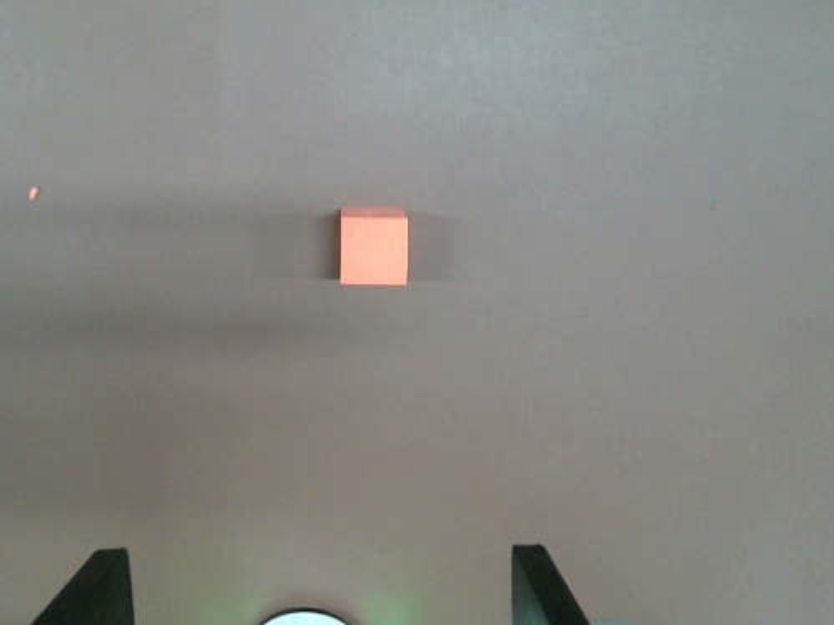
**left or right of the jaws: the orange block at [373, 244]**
Right.

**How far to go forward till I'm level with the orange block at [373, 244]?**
42.4 cm.

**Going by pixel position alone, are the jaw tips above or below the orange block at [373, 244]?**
Below.

